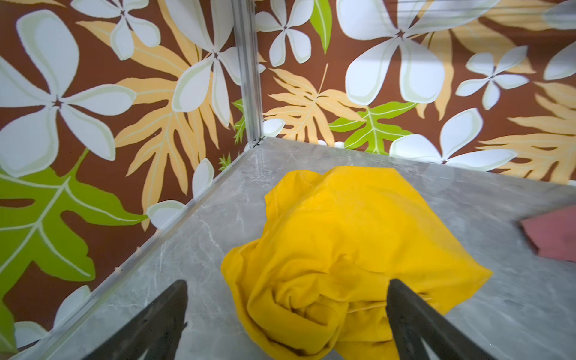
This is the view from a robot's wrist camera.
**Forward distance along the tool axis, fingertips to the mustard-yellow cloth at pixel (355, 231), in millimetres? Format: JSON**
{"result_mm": 115}

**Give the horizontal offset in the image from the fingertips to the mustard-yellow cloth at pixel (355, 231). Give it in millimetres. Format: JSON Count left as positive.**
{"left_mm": -78}

